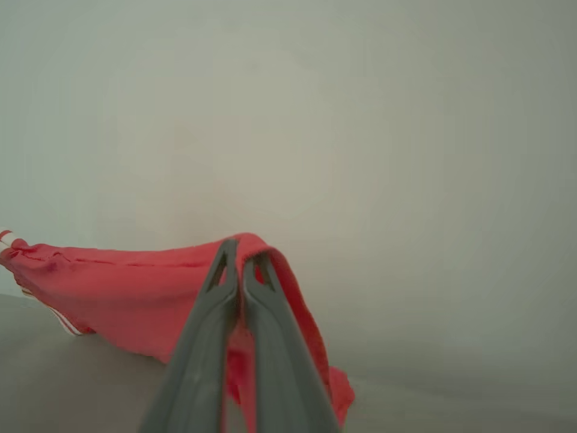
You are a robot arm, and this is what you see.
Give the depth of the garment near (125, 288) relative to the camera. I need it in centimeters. 17.3 cm
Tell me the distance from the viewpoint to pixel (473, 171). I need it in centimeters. 34.6 cm
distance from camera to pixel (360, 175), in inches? 14.9 in
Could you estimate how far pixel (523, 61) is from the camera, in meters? 0.306 m
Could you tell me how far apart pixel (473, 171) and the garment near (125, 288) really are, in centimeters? 35.9 cm
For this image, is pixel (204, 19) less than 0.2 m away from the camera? no
